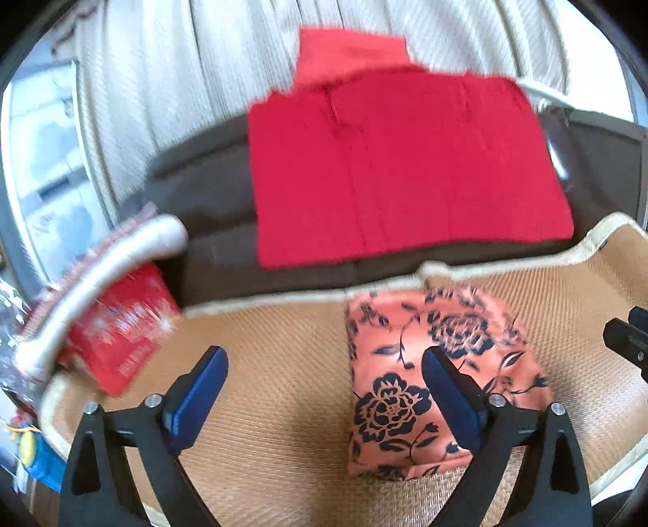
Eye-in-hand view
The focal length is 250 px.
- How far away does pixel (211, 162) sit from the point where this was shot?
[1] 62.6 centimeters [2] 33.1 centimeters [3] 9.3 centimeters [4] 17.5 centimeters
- [1] 62.6 centimeters
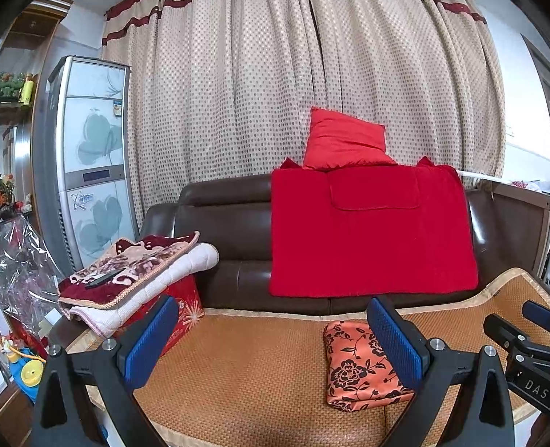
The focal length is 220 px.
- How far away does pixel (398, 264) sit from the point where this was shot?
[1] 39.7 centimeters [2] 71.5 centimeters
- [2] 71.5 centimeters
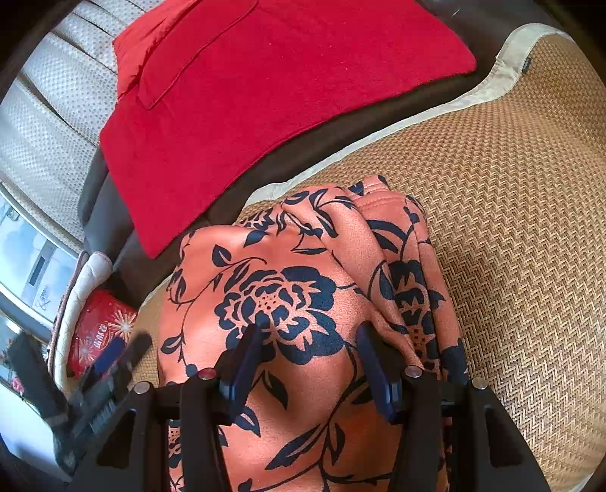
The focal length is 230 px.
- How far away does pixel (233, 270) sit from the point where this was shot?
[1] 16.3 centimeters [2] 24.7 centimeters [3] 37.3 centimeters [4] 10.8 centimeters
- [1] 16.3 centimeters
